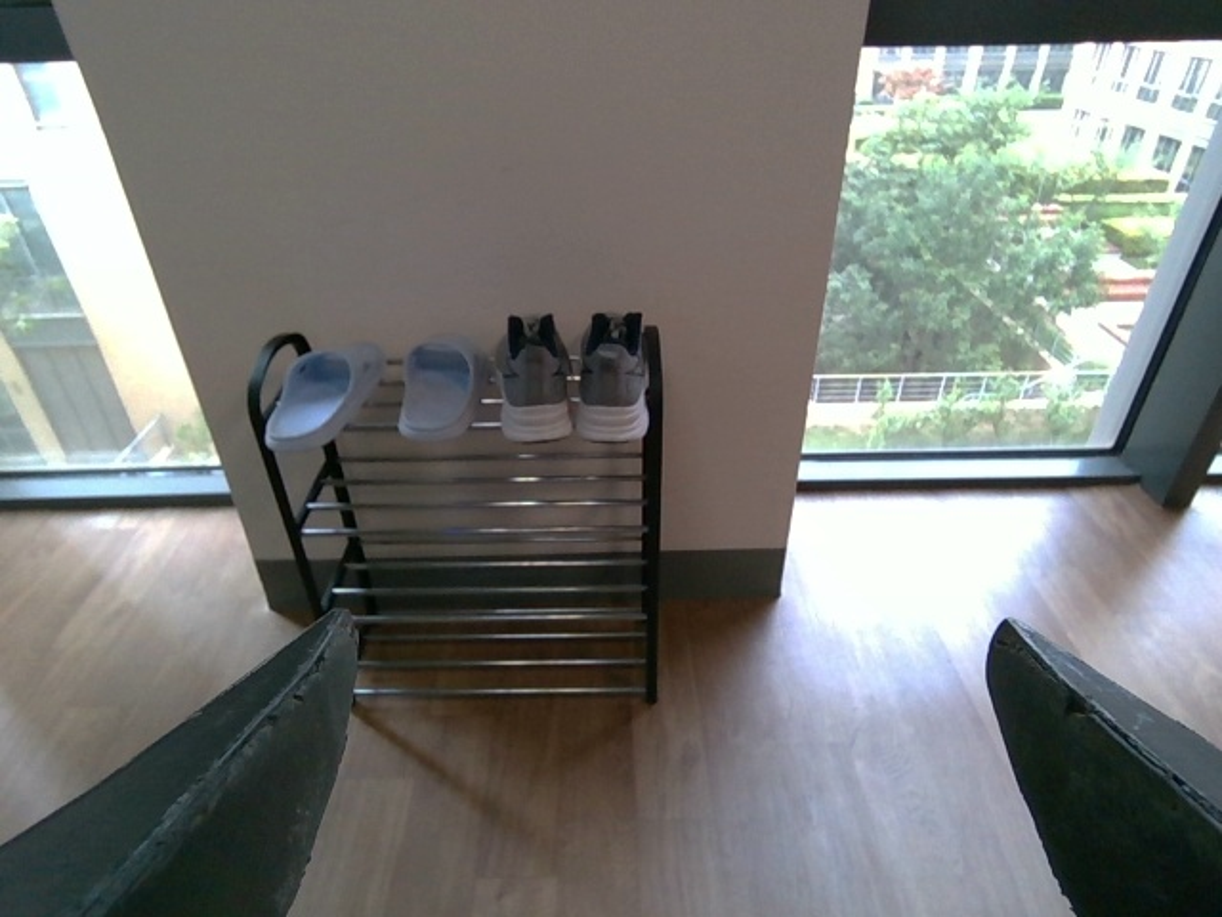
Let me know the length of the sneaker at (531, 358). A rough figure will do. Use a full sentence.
Tip to tip, the sneaker at (531, 358) measures about 6 inches.
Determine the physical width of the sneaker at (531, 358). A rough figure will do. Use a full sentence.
Edge to edge, the sneaker at (531, 358) spans 3 inches.
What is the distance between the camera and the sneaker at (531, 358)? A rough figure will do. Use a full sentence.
From the viewpoint of this photo, the sneaker at (531, 358) is 33 inches away.
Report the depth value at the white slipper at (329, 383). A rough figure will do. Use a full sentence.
The distance between the lens and the white slipper at (329, 383) is 33 inches.
